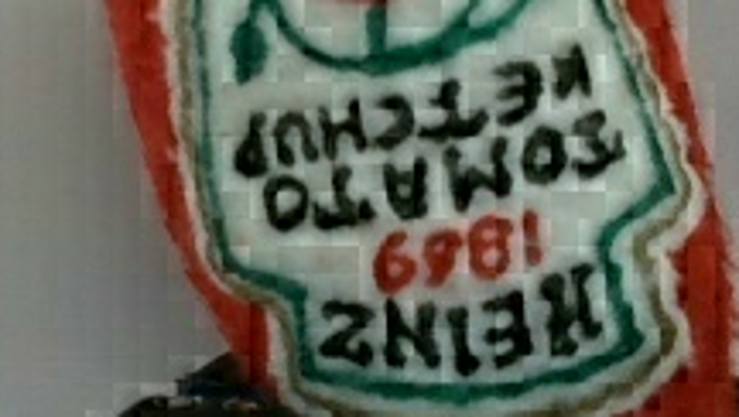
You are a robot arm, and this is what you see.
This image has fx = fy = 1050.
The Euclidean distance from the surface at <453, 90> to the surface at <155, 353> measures 86 millimeters.
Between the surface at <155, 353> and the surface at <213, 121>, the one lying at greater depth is the surface at <155, 353>.
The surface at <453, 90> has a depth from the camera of 124 millimeters.
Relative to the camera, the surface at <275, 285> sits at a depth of 127 millimeters.
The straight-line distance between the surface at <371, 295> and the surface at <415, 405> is 14 millimeters.
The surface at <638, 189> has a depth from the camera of 128 millimeters.
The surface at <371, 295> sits 126 millimeters from the camera.
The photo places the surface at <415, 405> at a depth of 129 millimeters.
